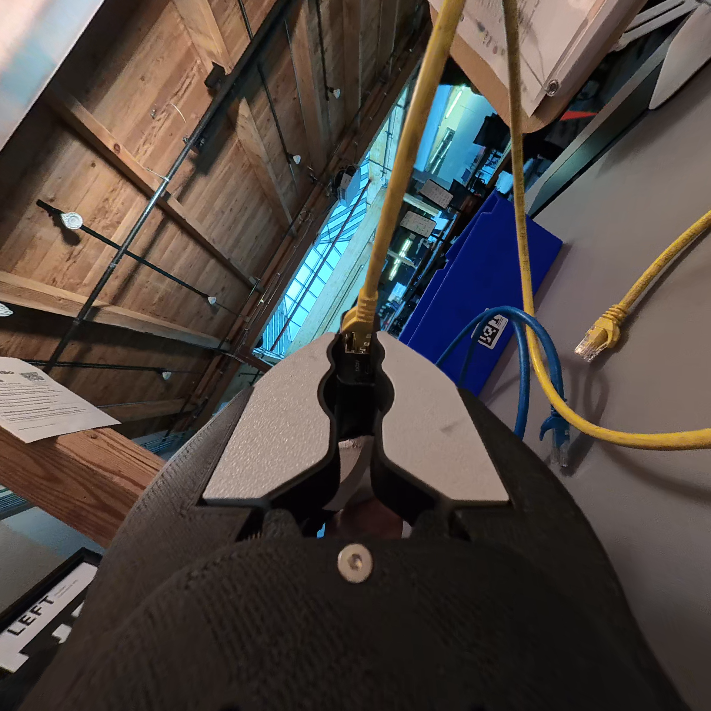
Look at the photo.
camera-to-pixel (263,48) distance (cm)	269
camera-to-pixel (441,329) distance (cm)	34
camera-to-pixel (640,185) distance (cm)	26
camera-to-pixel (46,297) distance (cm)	223
